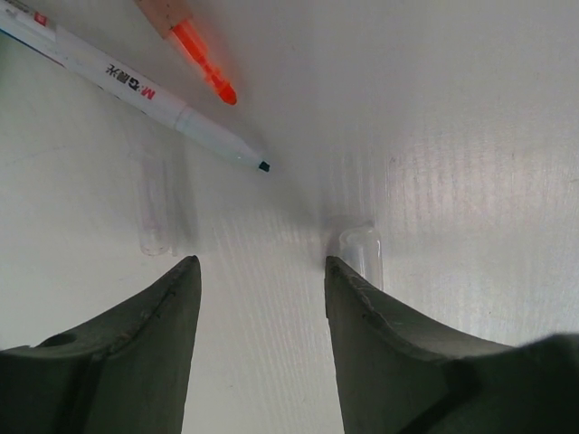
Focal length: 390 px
the surface at (214, 217) distance from viewpoint:
14.6cm
the surface at (548, 167) camera range:
12.5cm
camera range to the surface at (138, 312):
8.9cm
